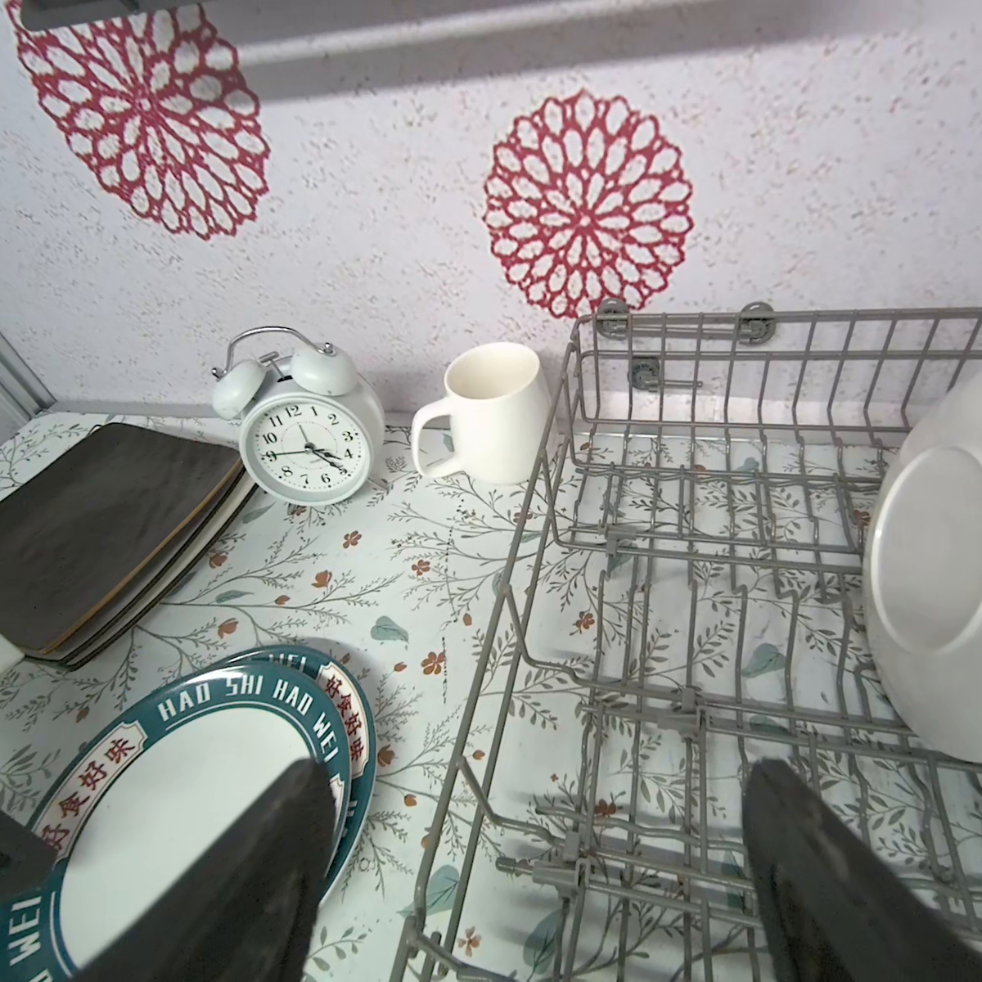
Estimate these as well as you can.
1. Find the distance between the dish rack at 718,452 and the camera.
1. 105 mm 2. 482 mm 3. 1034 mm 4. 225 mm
2.
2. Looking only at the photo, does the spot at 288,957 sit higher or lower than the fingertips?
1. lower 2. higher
1.
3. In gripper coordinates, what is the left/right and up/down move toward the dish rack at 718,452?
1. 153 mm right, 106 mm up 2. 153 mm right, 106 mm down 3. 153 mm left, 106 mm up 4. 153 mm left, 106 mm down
2.
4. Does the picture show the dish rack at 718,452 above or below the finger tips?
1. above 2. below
1.
